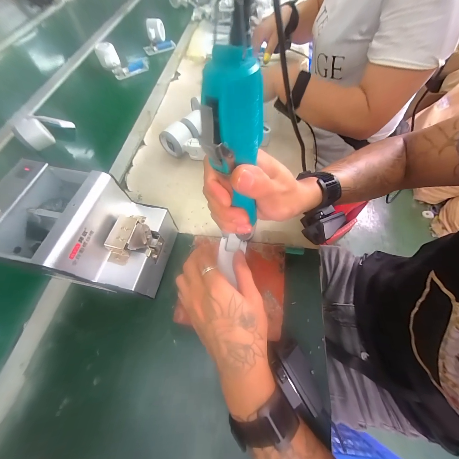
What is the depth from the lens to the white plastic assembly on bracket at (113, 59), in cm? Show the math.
Edges: (94, 47), (148, 70)
Real size across the line of sight ≈ 18.1 cm
Size in the image = √((148 - 94)² + (70 - 47)²) = 59 px
Focal length ≈ 200 px
Depth = focal length · real size / size in the image = 200 · 18.1 / 59 = 61.4 cm
